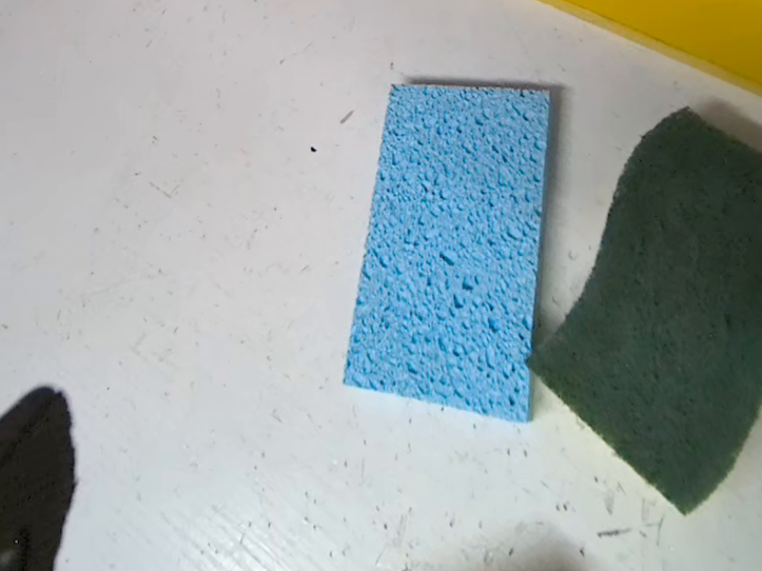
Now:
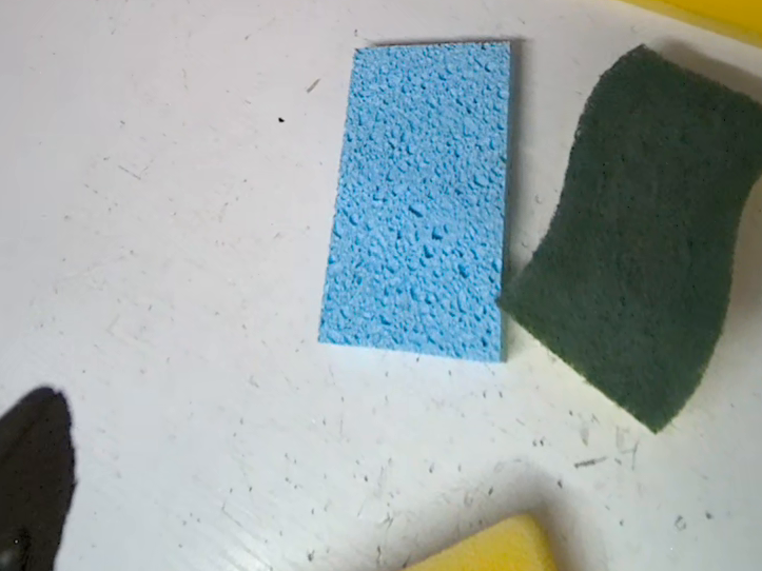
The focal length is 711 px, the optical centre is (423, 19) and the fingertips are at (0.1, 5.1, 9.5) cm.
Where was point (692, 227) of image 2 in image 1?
[731, 303]
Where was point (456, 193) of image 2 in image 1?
[489, 243]
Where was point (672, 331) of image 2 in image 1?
[706, 410]
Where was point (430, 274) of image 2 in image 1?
[459, 325]
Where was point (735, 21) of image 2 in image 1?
out of view
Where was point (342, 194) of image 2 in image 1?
[372, 234]
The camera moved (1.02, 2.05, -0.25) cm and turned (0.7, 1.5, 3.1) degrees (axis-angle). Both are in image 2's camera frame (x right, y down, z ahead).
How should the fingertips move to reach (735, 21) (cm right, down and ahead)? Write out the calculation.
Same point in image 1: out of view, so can't triangulate
Estimated depth: about 28.5 cm
Right of the camera = (x - centre x) * depth / focal length = (735 - 423) * 28.5 / 711 = 12.5 cm
Down from the camera = (y - centre y) * depth / focal length = (21 - 19) * 28.5 / 711 = 0.1 cm
Offset = (right, down, depth) - fingertips = (12.5, 0.1, 28.5) - (0.1, 5.1, 9.5) = (12.4, -5.0, 19.0) cm
Between the fingers? no
